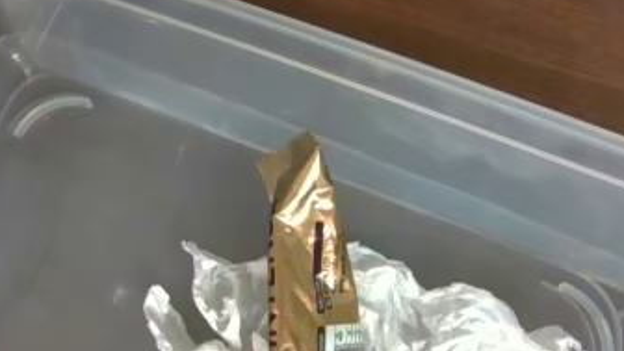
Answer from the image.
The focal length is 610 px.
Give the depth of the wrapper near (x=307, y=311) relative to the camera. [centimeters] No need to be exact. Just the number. 21
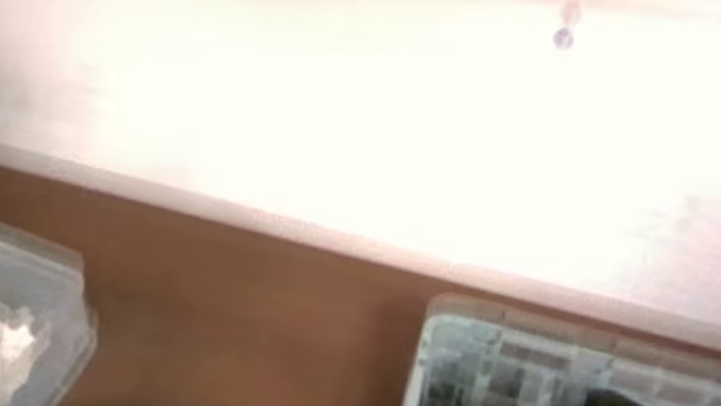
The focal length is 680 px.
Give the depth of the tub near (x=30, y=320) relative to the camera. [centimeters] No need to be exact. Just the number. 74
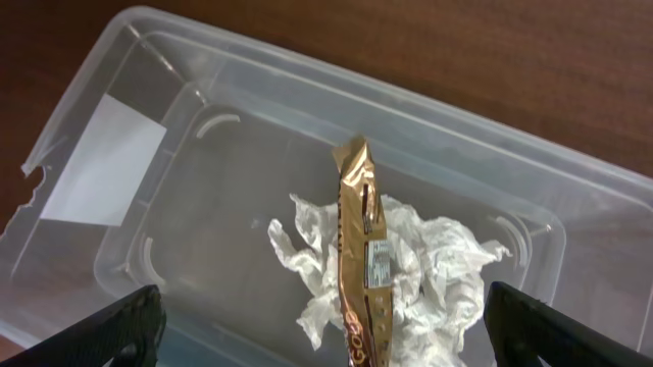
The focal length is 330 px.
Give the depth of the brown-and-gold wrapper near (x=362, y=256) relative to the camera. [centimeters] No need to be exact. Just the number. 21
